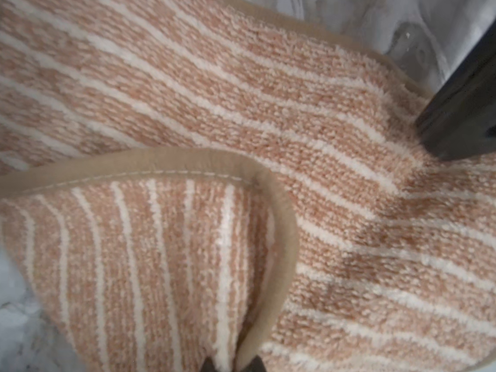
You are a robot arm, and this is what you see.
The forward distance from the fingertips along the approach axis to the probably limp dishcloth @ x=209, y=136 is 5 cm.
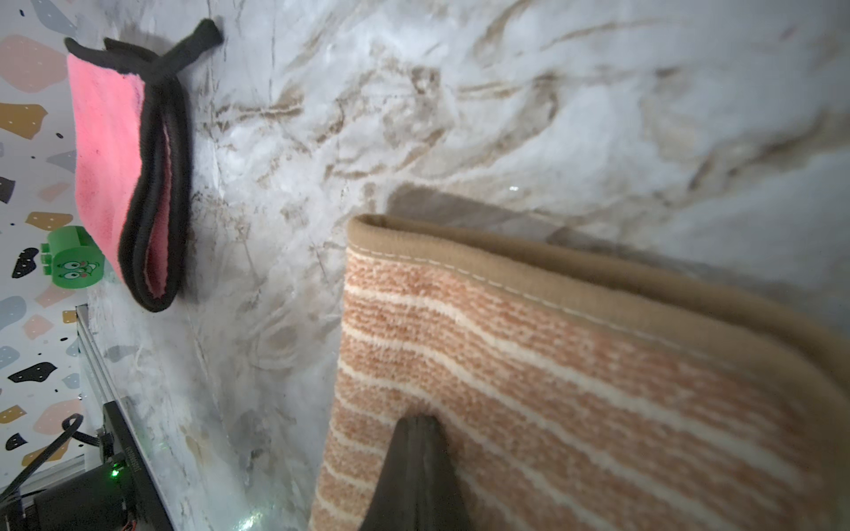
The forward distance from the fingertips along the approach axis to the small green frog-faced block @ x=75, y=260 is 22 cm.
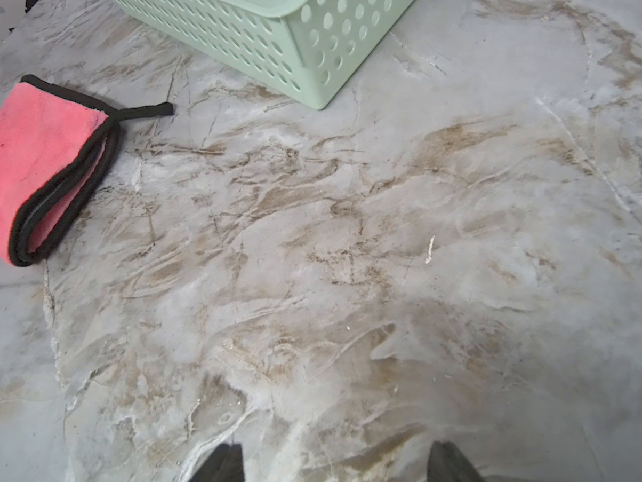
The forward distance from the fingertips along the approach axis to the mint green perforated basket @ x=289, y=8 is 17 cm.
